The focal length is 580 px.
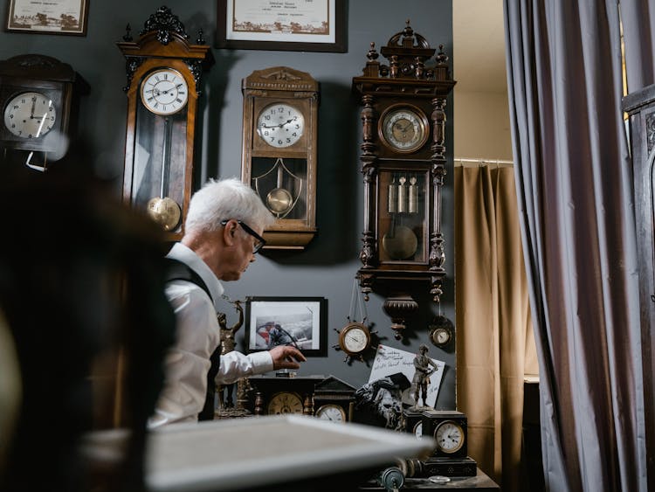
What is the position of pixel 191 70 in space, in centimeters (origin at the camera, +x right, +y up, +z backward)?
(-70, 91, -303)

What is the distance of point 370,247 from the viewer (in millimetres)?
2924

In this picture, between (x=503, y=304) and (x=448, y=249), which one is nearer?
(x=448, y=249)

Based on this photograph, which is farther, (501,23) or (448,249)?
(501,23)

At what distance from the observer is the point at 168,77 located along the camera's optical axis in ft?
9.93

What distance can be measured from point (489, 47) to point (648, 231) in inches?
116

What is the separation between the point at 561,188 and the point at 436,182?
62 centimetres

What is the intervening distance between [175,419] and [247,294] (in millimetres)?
1621

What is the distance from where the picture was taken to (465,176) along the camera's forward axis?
4203mm

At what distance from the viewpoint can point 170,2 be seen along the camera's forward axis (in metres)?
3.26

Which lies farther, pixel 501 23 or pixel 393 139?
pixel 501 23

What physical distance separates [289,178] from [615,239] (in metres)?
1.53

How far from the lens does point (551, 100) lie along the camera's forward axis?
2783 mm

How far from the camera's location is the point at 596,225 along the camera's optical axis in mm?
2447

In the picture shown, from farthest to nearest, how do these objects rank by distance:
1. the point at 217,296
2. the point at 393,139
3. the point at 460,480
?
the point at 393,139 → the point at 460,480 → the point at 217,296

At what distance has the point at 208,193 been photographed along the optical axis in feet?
7.10

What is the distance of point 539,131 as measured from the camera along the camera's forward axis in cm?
280

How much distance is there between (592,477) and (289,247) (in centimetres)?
169

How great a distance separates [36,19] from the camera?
3.21m

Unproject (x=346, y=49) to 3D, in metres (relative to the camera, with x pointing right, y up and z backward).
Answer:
(0.11, 1.10, -3.27)

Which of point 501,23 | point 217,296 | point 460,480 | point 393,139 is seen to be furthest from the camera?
point 501,23

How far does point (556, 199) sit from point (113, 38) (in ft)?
8.11

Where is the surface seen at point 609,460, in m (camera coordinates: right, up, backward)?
(1.12, -0.86, -2.32)
